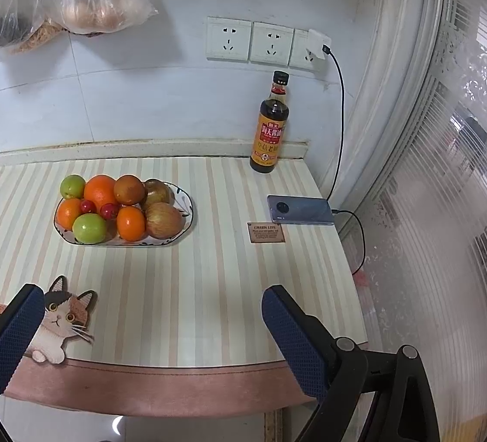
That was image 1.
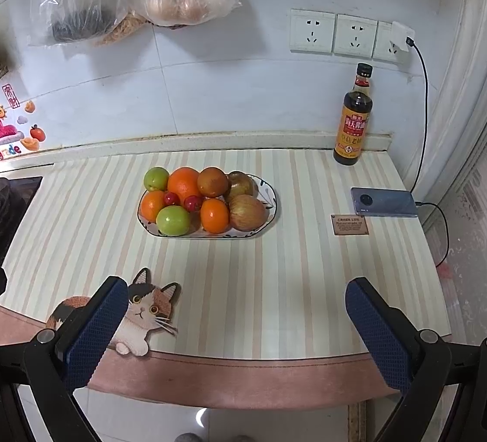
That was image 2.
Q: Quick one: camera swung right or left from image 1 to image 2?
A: left
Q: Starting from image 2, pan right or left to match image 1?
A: right
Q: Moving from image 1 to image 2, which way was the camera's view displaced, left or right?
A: left
